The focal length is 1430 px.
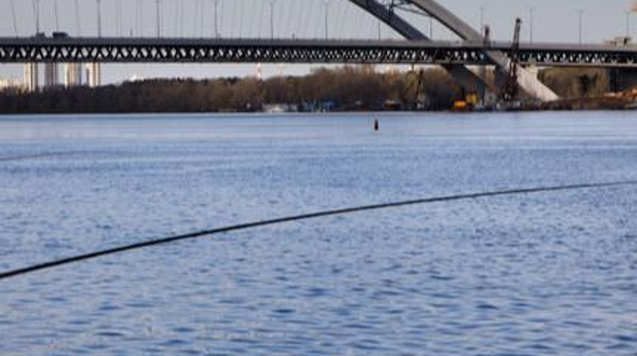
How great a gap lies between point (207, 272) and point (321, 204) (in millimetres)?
13916

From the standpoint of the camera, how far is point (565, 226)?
2424 centimetres

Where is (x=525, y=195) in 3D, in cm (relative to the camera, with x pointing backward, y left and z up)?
(-3306, -473, -41)

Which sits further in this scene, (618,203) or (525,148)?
(525,148)

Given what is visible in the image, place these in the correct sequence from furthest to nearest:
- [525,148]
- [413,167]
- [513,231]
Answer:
[525,148] → [413,167] → [513,231]

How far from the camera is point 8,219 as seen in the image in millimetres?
27726

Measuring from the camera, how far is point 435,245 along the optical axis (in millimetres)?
20841

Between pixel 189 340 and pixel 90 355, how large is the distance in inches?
42.3

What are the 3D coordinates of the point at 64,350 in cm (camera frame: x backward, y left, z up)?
(-1195, 213, -145)

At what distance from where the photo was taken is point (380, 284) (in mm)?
16378

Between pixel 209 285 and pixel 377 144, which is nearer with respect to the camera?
pixel 209 285

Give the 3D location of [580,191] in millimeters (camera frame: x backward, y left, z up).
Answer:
(-34181, -6178, -314)

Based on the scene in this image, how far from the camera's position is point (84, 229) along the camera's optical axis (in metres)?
25.3

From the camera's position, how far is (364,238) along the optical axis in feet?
71.9

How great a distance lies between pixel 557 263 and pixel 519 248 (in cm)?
204

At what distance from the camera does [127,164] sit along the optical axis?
54.3 m

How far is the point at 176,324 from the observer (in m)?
13.5

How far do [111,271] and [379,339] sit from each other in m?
6.19

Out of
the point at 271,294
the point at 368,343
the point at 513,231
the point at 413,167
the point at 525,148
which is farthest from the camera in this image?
the point at 525,148

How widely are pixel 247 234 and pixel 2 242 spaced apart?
12.9 ft

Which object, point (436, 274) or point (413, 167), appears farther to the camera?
point (413, 167)

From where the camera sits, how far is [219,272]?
17724mm

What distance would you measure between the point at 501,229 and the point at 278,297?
8908 millimetres
